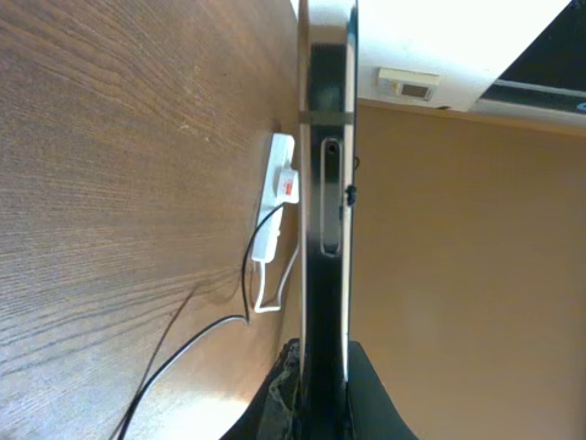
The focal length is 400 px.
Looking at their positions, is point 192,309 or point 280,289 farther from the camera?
point 280,289

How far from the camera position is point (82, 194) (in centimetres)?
25.2

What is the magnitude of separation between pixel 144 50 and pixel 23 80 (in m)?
0.100

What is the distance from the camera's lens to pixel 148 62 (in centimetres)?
29.0

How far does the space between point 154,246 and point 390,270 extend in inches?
30.00

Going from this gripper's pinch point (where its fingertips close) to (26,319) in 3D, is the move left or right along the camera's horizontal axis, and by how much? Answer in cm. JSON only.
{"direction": "left", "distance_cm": 15.2}

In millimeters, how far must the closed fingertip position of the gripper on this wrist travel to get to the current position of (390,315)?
959

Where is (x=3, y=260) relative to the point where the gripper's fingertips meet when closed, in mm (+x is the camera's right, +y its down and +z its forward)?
(-150, -14, 113)

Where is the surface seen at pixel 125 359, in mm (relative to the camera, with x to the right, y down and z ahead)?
(-134, 113, 331)

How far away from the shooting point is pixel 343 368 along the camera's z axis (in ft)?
0.234

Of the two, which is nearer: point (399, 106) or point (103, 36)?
point (103, 36)

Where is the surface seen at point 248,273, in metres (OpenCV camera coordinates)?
(-0.068, 0.084, 0.636)

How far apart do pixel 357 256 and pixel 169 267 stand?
70.1 cm

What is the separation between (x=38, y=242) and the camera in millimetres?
226

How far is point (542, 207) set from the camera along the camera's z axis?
962 mm

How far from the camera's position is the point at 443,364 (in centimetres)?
97.3

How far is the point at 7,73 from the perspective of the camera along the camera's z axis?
0.631ft

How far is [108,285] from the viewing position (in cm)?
29.3

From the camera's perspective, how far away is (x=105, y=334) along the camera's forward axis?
0.300 metres

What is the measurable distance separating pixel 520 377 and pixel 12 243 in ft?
3.588

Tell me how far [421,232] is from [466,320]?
0.825 ft

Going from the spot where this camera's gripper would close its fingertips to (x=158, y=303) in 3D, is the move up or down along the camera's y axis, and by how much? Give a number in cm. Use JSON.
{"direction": "down", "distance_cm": 4.1}

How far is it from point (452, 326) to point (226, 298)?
673 millimetres

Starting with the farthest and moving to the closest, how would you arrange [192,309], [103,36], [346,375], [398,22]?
[398,22]
[192,309]
[103,36]
[346,375]

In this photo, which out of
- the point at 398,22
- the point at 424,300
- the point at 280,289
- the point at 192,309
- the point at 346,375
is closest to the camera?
the point at 346,375

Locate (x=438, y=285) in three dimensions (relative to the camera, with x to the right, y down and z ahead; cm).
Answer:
(37.5, 16.8, 98.4)

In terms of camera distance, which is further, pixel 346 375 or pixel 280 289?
pixel 280 289
